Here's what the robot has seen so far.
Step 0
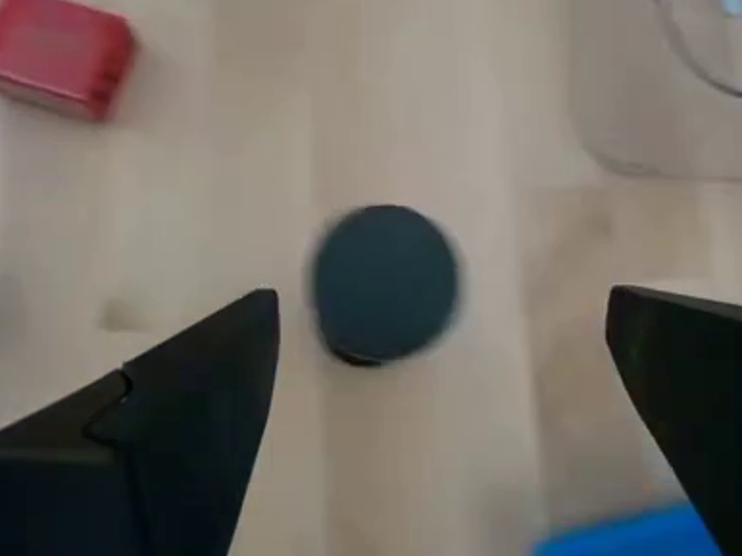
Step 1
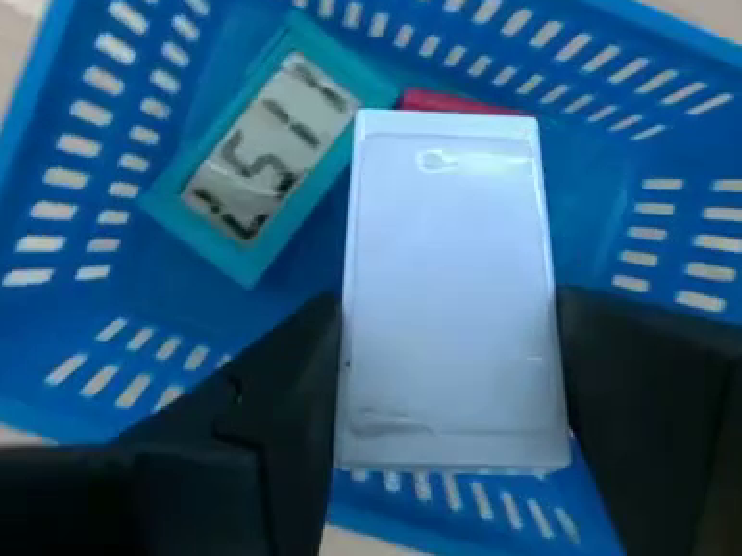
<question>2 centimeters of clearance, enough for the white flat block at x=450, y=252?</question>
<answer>No</answer>
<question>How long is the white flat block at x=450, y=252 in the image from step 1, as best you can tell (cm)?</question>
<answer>6.1 centimeters</answer>
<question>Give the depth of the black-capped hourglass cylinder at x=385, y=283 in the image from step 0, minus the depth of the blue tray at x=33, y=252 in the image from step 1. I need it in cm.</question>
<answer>6.1 centimeters</answer>
